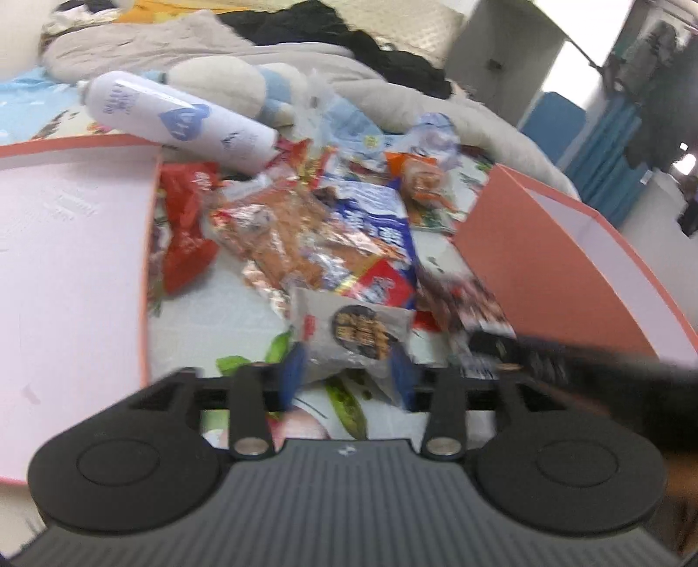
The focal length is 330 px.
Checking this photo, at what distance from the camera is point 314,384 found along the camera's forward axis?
207 mm

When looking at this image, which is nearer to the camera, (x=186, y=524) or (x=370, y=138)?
(x=186, y=524)

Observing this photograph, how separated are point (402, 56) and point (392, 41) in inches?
39.23

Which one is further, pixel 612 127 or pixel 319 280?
pixel 612 127

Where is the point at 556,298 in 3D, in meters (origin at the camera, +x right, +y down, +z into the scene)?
(0.189, 0.022, 0.257)

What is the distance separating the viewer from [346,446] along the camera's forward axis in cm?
6.0

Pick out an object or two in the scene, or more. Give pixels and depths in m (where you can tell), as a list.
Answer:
- small grey packet [353, 327]
- plush toy [227, 83]: 0.311 m
- orange box [545, 261]: 0.270 m
- white bottle [174, 118]: 0.258 m
- flat pink lid [65, 261]

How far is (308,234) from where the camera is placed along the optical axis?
0.932ft

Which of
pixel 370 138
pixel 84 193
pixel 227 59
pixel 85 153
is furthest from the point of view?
pixel 370 138

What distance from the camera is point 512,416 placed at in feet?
0.22

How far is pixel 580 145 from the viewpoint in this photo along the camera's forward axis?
73.46 inches

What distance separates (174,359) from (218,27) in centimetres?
88.2

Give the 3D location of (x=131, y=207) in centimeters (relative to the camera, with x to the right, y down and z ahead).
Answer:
(-20.4, -6.1, 24.9)

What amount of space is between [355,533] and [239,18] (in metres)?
1.18

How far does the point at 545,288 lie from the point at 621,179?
2265 mm

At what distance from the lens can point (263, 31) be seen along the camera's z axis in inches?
26.93

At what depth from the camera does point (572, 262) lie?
0.795 feet

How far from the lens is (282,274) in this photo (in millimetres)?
254
